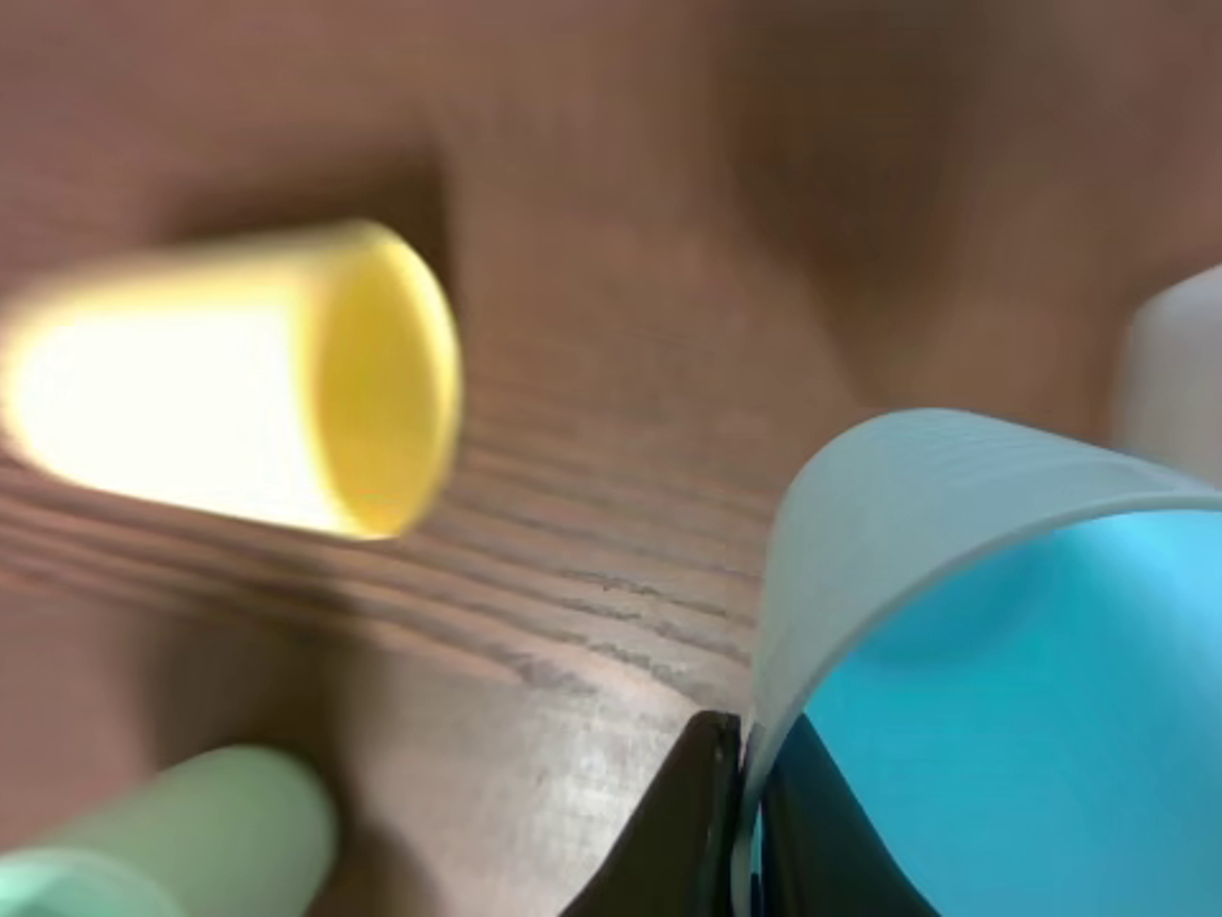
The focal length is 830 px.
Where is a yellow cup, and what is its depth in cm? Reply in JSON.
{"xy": [276, 441], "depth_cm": 18.4}
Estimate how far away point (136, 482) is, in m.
0.199
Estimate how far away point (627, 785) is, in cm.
26.3
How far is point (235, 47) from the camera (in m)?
0.245
